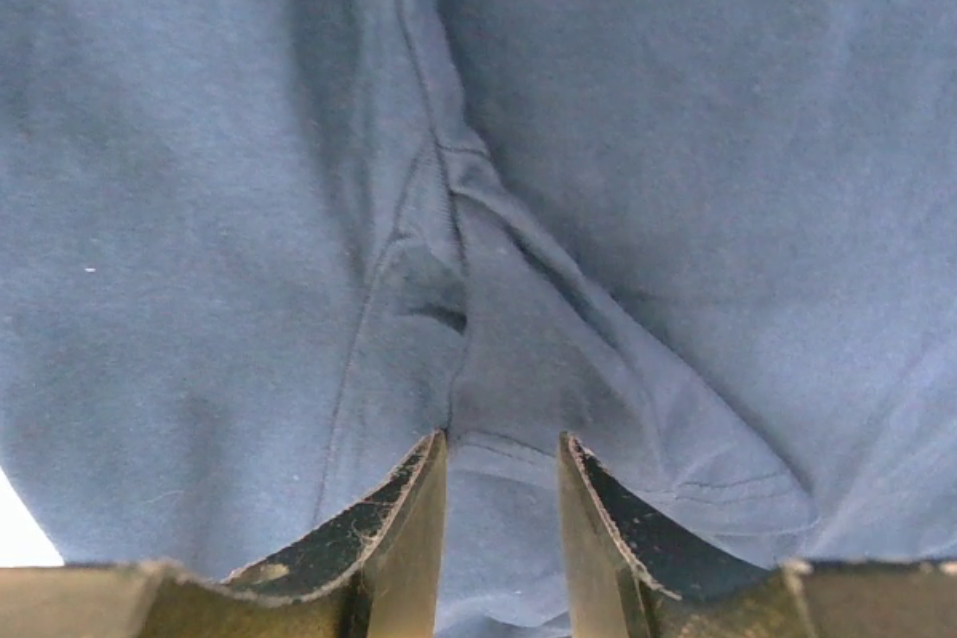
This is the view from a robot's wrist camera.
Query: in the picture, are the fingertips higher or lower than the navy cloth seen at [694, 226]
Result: lower
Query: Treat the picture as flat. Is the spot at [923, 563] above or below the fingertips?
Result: below
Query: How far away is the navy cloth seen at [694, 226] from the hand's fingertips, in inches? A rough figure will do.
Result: 3 inches
